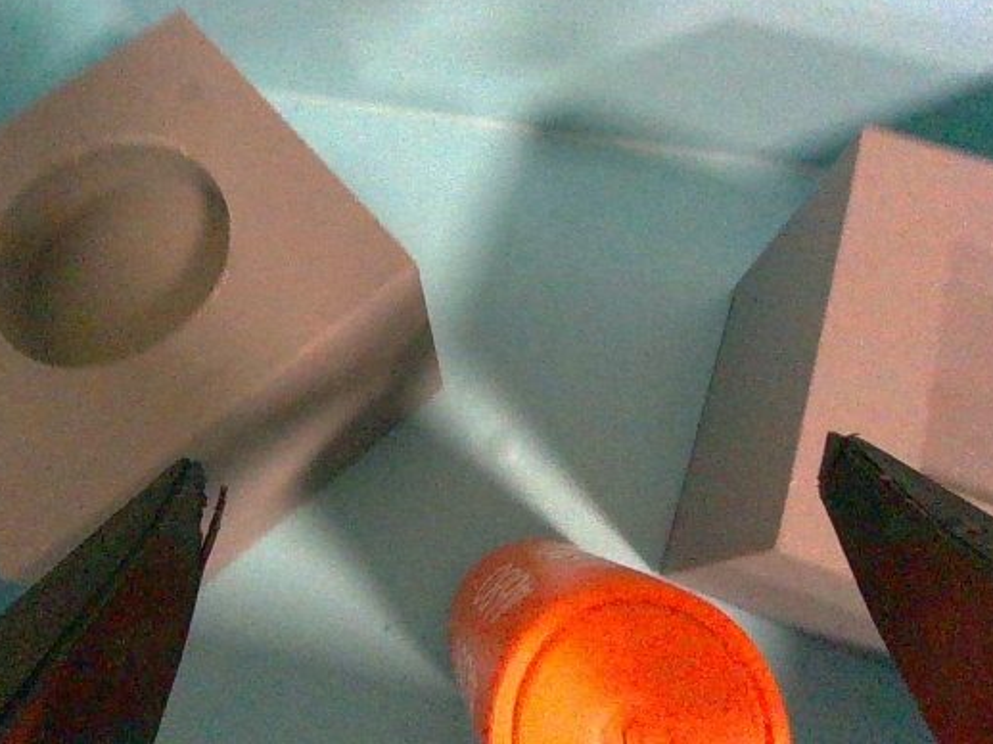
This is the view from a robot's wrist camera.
1. Give the horizontal offset in the image from the fingertips to the orange cylinder at column 622, row 658. Answer in inches.
right 0.9 inches
2. If I want the jaws centered on the orange cylinder at column 622, row 658 vertically in the wrist view, how far up or down do I go, in inches?
down 1.3 inches
